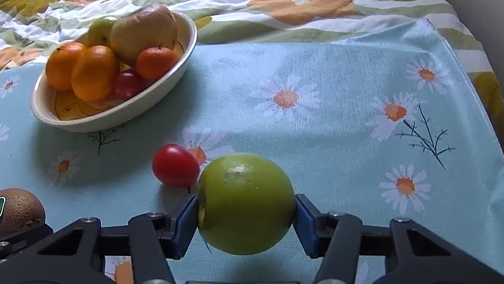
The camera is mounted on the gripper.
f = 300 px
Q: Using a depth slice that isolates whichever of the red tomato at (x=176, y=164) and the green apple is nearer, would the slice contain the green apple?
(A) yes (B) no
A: (A) yes
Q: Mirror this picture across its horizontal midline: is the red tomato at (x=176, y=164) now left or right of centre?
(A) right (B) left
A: (B) left
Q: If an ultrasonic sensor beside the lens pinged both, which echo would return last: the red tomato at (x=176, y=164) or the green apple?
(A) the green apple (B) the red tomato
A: (B) the red tomato
